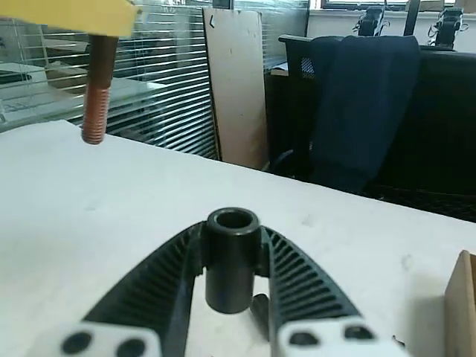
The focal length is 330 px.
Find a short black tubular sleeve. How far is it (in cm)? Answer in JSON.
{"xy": [232, 256], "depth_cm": 12.3}
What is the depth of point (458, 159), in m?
0.596
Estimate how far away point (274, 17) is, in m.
1.735
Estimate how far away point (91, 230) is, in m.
0.354
